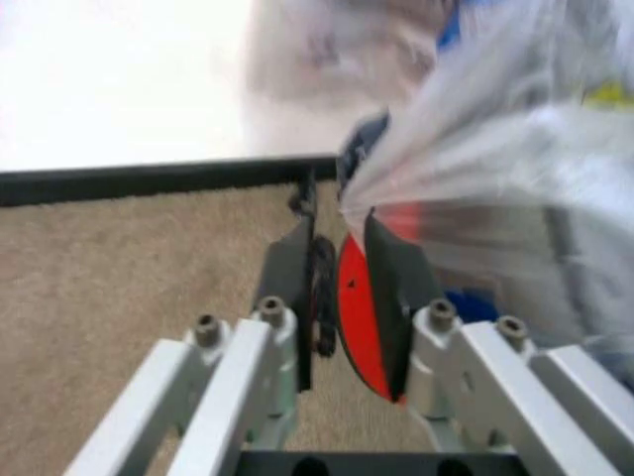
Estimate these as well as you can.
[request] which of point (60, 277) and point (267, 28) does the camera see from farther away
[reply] point (60, 277)
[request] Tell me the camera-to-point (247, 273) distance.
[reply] 51.1 centimeters
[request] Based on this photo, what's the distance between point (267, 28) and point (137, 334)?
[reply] 33.6 centimeters
